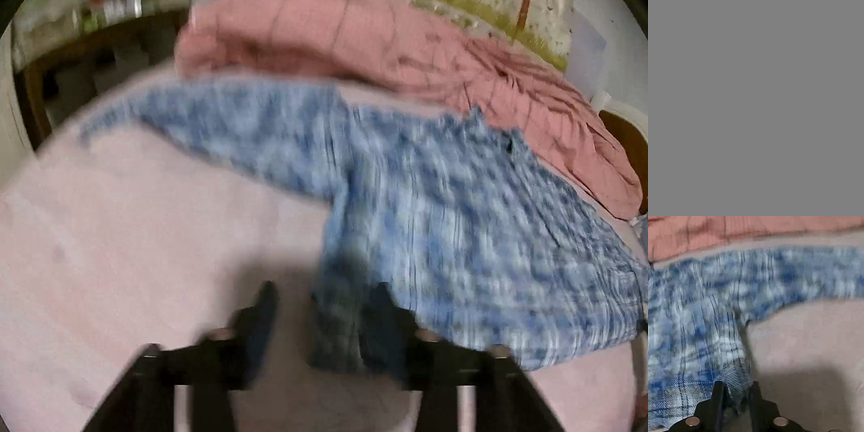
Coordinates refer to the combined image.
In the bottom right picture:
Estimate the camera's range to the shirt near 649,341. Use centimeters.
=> 20.2
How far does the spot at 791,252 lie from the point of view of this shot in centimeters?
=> 35.2
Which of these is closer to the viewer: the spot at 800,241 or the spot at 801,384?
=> spot at 801,384
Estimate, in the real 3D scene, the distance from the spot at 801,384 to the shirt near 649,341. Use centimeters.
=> 18.6
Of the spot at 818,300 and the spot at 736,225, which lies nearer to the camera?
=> spot at 818,300
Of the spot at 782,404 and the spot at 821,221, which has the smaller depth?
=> spot at 782,404
